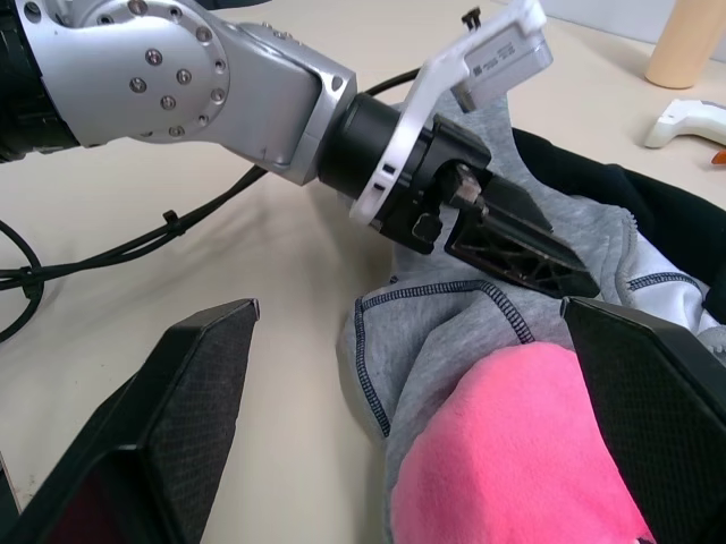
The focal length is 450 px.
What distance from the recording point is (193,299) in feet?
0.91

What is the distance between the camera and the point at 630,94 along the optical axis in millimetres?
485

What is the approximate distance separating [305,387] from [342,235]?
4.71 inches

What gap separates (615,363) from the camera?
8.1 cm

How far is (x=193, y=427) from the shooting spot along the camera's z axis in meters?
0.07

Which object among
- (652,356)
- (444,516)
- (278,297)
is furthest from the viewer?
(278,297)

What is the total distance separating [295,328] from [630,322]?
20.5 centimetres

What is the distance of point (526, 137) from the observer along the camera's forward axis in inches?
12.28

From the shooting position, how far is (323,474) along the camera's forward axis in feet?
0.68

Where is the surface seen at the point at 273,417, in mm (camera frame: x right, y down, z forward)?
(-42, 73, 225)

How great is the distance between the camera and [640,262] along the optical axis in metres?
0.24

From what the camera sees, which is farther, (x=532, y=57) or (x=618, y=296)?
(x=618, y=296)

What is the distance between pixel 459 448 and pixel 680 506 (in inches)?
3.18

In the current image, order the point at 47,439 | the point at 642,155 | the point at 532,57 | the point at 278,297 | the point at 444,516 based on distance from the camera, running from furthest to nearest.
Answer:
1. the point at 642,155
2. the point at 278,297
3. the point at 47,439
4. the point at 532,57
5. the point at 444,516

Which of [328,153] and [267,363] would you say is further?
[267,363]

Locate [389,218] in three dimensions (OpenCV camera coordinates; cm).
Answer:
(1.4, -2.4, 19.7)

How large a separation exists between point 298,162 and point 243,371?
0.12 meters

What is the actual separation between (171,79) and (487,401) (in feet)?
0.51

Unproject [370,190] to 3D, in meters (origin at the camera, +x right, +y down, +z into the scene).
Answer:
(0.005, -0.034, 0.188)

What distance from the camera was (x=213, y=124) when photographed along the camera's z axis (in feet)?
0.59

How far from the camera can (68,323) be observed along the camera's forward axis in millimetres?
267

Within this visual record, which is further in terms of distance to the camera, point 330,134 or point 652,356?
point 330,134

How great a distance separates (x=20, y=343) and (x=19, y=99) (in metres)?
0.17
